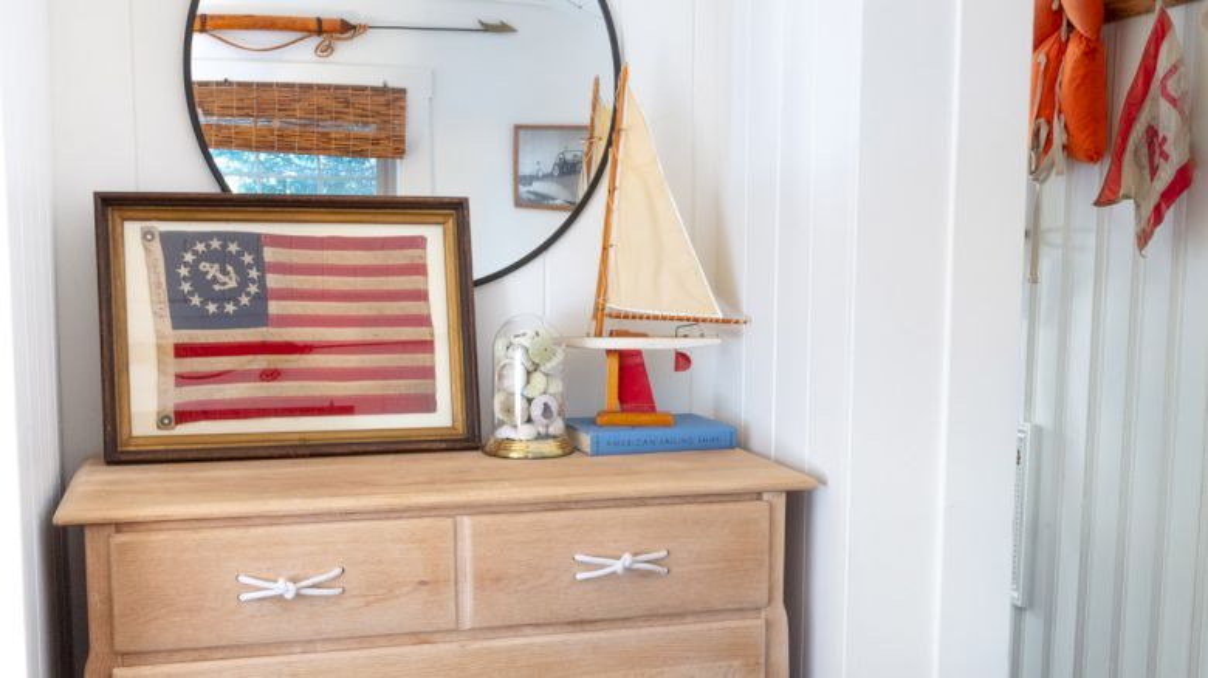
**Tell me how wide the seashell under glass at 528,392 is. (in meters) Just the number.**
0.10

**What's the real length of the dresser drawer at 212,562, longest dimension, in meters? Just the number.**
0.43

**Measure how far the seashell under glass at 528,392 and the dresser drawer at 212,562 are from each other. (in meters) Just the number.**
0.53

